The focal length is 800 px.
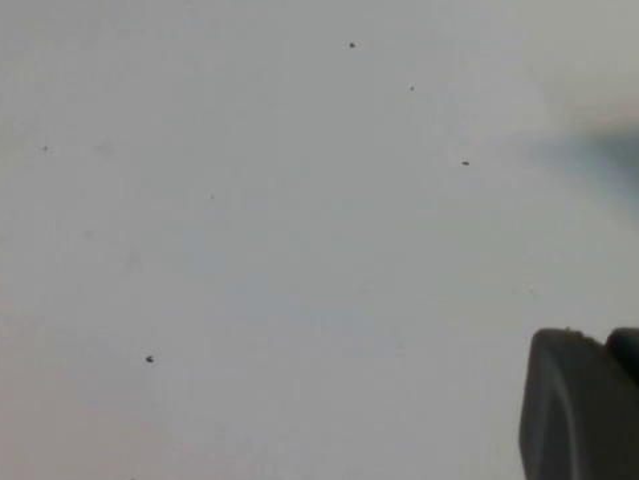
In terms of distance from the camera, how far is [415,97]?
0.396 meters

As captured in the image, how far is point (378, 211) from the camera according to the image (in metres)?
0.352

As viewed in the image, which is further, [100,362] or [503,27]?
[503,27]

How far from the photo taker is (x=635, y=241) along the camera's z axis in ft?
1.075

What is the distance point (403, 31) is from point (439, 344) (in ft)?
0.645

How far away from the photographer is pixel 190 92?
41.0 centimetres

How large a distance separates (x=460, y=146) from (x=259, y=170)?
0.094 m

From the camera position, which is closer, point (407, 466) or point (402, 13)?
point (407, 466)

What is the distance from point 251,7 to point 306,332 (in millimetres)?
223

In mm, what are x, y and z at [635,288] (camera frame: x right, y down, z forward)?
(120, 18, 313)

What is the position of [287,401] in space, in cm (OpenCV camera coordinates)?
(-1.2, 5.9, 29.2)

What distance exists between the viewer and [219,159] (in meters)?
0.379

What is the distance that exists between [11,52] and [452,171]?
256 mm

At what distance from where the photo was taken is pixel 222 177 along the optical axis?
37.2 centimetres

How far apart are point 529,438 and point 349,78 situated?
314 mm

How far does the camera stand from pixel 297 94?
0.403m

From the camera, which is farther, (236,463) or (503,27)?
(503,27)

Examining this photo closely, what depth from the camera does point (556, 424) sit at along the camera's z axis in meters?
0.097

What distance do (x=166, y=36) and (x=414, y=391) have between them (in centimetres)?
25.5

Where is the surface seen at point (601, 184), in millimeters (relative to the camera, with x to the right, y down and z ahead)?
(120, -24, 351)

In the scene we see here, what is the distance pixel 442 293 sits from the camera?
32.0 cm
